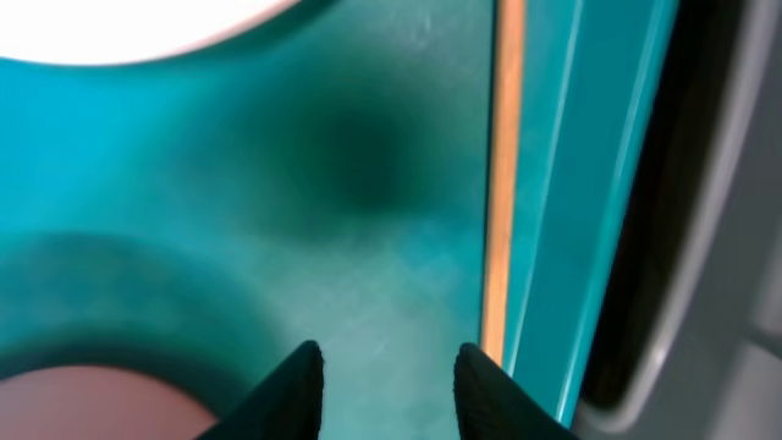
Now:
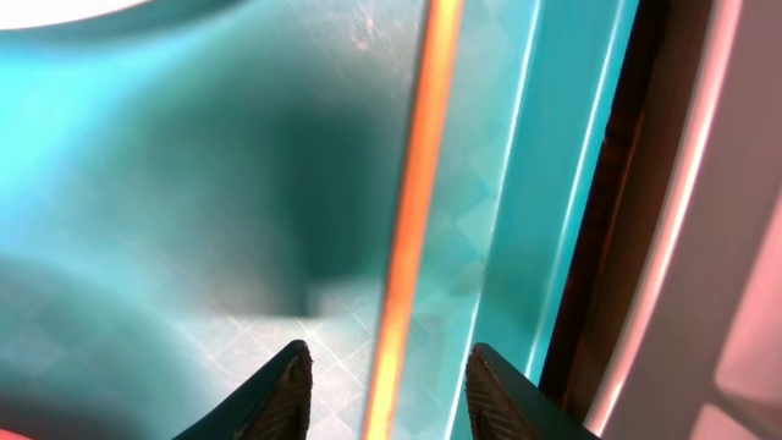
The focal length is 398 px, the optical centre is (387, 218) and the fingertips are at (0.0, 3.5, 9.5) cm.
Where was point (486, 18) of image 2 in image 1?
[539, 12]
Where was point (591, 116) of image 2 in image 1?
[633, 108]
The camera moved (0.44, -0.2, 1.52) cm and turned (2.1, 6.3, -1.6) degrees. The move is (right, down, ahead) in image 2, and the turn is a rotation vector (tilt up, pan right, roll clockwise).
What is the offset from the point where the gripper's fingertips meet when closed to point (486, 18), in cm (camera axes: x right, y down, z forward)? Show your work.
Match in image 1: (539, 12)
Lens distortion: small
Corrected for the turn = (539, 12) rotated by (-2.1, -6.3, 1.6) degrees = (494, 40)
Disparity in y = 40 - 18 = 22 px
Pixels from centre = 40 - 218 = -178 px
Depth = (focal length * move down - pixels from centre * move ahead) / disparity = (398 * (-0.2) - (-178) * 1.52) / 22 = (-79.6 - (-270.56)) / 22 = 190.96 / 22 = 8.7 cm
Right of the camera = (x - centre x) * depth / focal length = (486 - 387) * 8.7 / 398 = 2.2 cm
Down from the camera = (y - centre y) * depth / focal length = (18 - 218) * 8.7 / 398 = -4.4 cm
From the fingertips = (right, down, depth) - fingertips = (2.2, -4.4, 8.7) - (0.0, 3.5, 9.5) = (2.2, -7.9, -0.8) cm
Between the fingers? no
